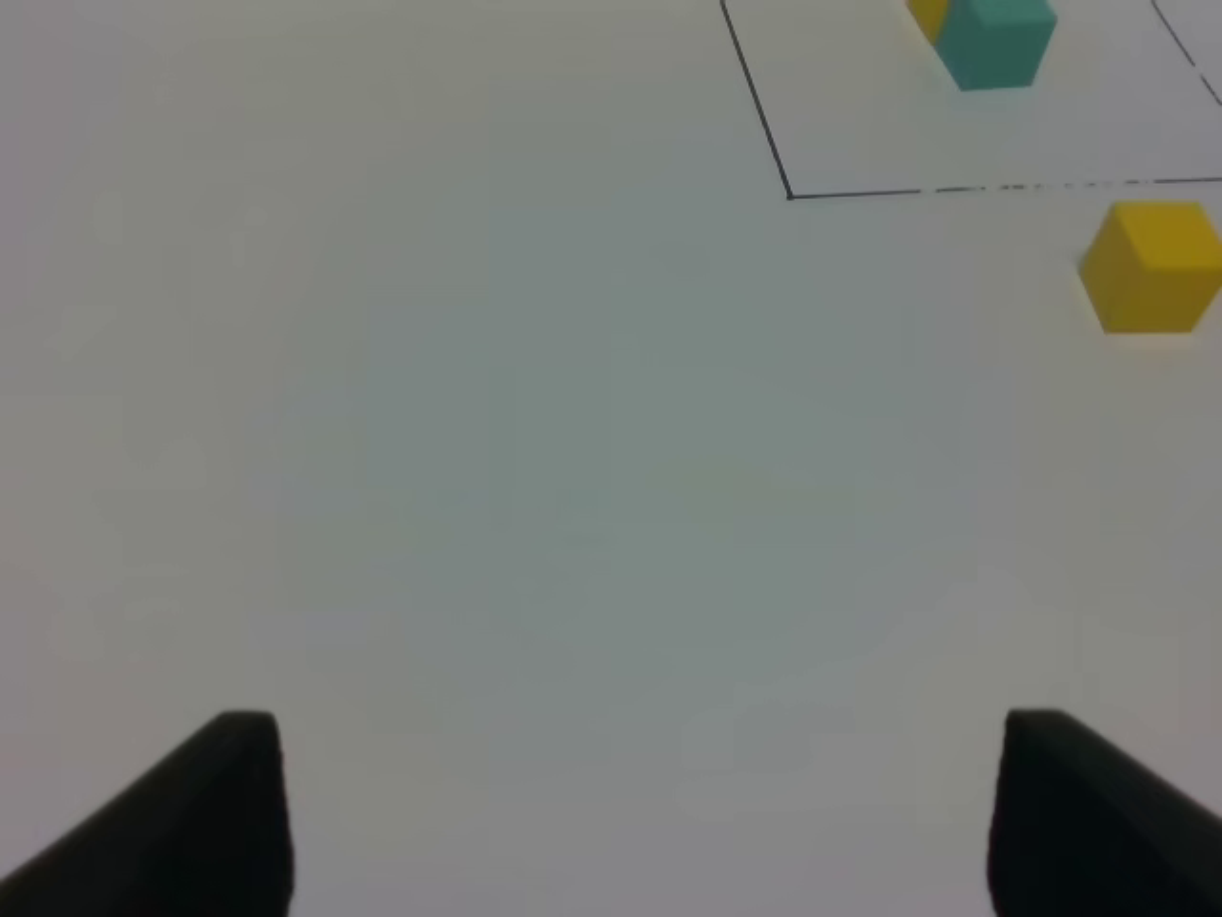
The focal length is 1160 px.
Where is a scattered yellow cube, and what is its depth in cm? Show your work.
Location: (1150, 268)
Edges: (1151, 201), (1151, 333)
Apparent size = 333 - 201 = 132 px
Real size ~ 5.5 cm
Depth = focal length * real size / apparent size = 1160 * 5.5 / 132 = 48.3 cm
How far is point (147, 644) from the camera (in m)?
0.377
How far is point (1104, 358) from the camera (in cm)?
48.5
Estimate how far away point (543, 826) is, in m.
0.349
